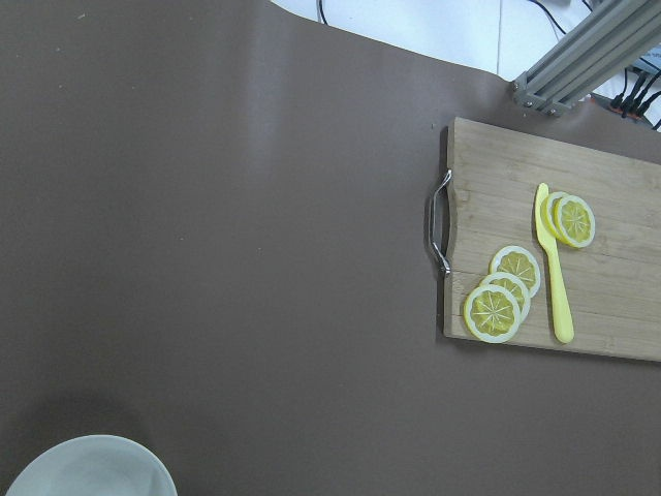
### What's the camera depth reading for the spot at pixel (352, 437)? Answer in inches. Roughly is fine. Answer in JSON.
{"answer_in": 17}

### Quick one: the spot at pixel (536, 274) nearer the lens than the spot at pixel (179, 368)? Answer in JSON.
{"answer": false}

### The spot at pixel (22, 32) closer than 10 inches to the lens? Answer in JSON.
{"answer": false}

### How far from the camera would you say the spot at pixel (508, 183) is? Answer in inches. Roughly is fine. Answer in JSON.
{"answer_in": 21}

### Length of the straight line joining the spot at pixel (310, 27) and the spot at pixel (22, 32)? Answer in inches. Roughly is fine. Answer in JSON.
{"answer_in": 11}

